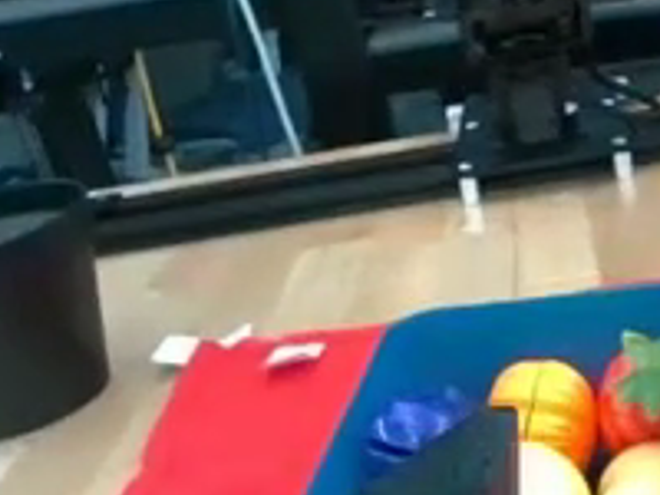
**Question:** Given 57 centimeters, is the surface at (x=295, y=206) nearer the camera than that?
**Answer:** no

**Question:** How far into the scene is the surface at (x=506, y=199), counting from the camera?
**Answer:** about 72.6 centimeters

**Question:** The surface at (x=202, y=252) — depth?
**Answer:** about 76.7 centimeters

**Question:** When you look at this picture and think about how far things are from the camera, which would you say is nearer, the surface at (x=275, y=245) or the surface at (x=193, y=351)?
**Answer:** the surface at (x=193, y=351)

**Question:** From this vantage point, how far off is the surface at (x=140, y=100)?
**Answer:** about 265.3 centimeters

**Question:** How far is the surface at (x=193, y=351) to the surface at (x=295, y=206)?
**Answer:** about 21.0 centimeters

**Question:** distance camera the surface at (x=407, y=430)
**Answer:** about 35.0 centimeters

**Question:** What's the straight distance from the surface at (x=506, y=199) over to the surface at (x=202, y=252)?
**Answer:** about 20.8 centimeters

